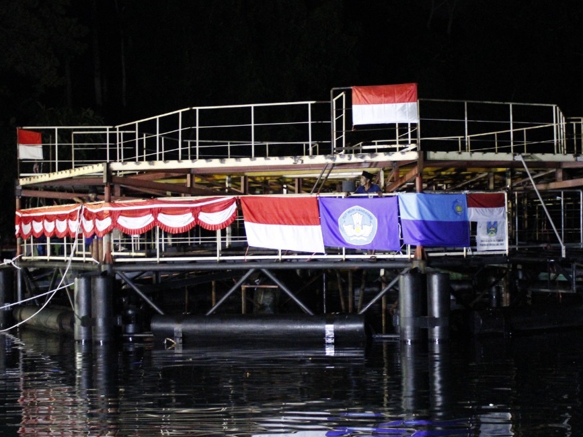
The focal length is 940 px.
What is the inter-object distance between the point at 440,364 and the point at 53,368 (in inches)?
348

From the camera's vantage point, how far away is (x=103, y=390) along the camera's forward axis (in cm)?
1828

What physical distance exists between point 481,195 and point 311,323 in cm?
589

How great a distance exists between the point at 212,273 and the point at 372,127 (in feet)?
91.4

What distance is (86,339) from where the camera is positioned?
25891 mm

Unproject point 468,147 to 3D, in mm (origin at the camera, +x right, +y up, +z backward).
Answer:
(4969, 1993, -26216)

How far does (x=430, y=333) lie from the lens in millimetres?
23951

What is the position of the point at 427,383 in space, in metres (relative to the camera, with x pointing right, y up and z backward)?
(2.64, -3.21, -18.23)

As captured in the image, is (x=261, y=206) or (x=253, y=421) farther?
(x=261, y=206)

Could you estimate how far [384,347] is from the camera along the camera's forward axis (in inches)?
957

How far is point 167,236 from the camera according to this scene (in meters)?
38.2

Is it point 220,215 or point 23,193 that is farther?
point 23,193

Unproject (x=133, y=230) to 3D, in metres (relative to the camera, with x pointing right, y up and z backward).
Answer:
(-4.39, -0.34, -26.26)

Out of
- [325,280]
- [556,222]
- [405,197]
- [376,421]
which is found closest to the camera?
[376,421]

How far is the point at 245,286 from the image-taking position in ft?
88.0

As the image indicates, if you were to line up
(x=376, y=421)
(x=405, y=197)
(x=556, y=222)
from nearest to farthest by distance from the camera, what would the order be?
(x=376, y=421) → (x=405, y=197) → (x=556, y=222)

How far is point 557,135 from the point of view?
31.1 m

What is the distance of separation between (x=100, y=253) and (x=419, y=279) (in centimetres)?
914

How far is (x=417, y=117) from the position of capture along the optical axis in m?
23.3

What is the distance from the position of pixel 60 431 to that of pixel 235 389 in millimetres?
4260

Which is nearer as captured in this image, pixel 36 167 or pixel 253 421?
pixel 253 421

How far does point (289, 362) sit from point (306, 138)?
30720 millimetres

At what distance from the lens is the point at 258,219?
1000 inches
